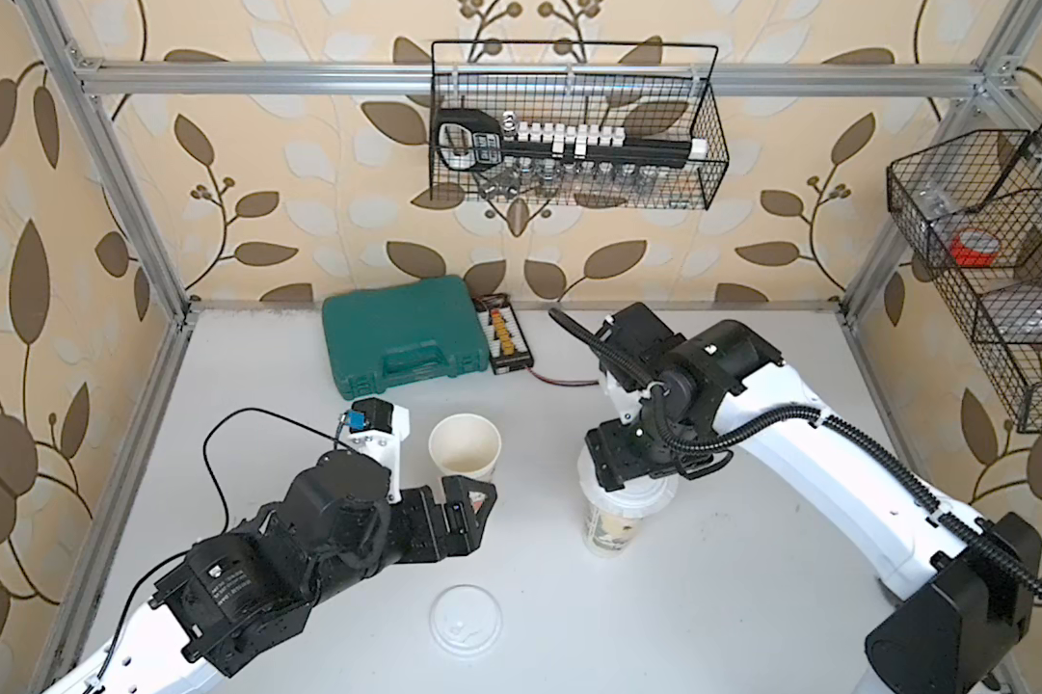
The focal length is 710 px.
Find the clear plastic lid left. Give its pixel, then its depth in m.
(466, 620), 0.877 m
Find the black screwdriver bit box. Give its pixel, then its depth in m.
(497, 306), 1.225 m
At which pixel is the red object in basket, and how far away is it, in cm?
(960, 252), 82.8 cm
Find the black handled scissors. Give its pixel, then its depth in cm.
(469, 138), 85.2 cm
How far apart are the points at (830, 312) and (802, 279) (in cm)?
8.0
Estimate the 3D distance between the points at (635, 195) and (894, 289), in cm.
58.1
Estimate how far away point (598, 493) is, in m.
0.808
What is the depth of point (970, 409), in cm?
101.2
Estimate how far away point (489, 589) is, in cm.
91.3
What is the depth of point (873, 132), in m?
1.018
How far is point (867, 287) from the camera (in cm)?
120.6
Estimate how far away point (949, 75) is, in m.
0.938
